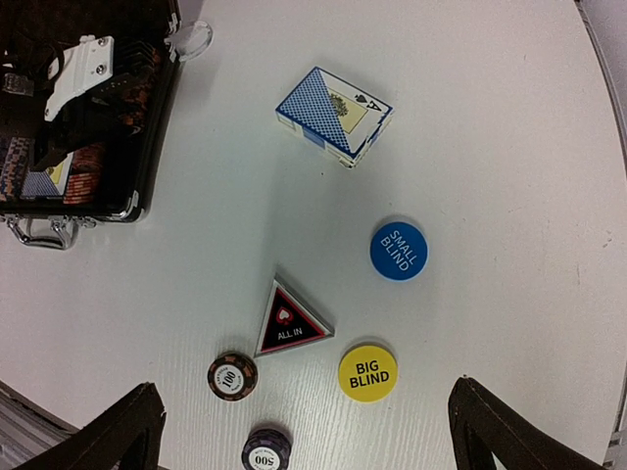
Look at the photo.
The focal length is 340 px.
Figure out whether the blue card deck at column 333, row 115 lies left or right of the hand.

right

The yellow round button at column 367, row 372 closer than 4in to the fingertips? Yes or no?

No.

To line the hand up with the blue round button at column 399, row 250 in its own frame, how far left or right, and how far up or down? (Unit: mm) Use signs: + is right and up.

82, -47

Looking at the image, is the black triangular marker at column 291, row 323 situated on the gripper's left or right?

left

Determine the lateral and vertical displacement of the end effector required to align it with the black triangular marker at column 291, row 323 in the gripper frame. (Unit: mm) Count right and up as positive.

-10, -99

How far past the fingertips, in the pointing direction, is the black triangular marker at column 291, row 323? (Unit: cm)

15.3

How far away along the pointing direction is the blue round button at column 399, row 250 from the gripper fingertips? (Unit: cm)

18.4

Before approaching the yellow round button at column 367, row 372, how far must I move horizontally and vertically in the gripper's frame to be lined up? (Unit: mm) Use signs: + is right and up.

53, -130

